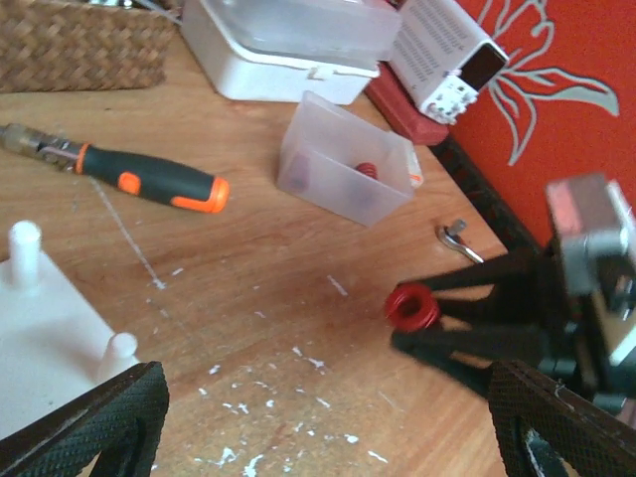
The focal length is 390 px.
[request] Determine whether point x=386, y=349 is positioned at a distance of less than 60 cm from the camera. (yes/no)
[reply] yes
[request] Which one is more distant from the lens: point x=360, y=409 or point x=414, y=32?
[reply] point x=414, y=32
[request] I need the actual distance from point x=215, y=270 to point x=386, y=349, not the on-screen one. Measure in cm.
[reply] 18.3 cm
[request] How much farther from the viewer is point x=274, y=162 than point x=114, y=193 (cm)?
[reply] 13.3 cm
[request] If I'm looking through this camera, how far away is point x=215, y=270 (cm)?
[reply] 33.4 cm
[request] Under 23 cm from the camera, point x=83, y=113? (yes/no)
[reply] no
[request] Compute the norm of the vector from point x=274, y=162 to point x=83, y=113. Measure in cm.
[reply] 19.5 cm
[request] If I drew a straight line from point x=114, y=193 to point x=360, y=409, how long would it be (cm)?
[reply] 27.8 cm
